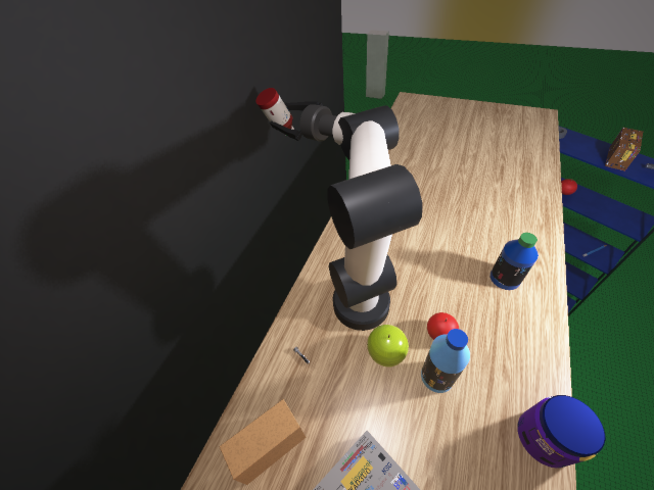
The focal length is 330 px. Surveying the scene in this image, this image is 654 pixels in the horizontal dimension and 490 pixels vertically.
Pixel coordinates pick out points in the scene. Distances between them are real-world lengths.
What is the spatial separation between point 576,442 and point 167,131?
0.850m

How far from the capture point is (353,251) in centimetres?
53.0

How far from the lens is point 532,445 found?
1.705 feet

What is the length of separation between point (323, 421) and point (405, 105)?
3.784 ft

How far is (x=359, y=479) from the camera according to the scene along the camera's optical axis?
0.515 meters

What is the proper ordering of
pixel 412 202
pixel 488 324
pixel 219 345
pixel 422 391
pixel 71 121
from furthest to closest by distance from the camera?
pixel 219 345 → pixel 488 324 → pixel 422 391 → pixel 71 121 → pixel 412 202

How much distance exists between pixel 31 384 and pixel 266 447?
0.388 metres

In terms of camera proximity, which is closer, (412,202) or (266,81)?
(412,202)

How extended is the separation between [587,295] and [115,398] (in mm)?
1765

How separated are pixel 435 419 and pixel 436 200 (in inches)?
22.57

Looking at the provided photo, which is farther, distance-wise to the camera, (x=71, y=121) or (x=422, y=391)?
(x=422, y=391)

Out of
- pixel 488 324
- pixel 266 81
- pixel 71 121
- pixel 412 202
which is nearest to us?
pixel 412 202

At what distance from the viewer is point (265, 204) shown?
107.9 cm

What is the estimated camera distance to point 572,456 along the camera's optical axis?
1.541 feet

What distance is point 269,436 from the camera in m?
0.512

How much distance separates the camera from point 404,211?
1.442 ft

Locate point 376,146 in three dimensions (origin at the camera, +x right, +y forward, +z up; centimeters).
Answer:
(8.5, 57.1, 16.9)

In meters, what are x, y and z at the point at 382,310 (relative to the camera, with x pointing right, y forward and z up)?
(0.116, 0.691, -0.137)

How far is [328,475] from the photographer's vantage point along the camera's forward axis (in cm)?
52.1

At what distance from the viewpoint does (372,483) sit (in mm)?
511

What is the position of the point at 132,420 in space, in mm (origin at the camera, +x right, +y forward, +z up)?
(-444, 759, -400)

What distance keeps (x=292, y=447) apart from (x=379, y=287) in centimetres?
31.4

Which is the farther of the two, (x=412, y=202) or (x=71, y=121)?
(x=71, y=121)
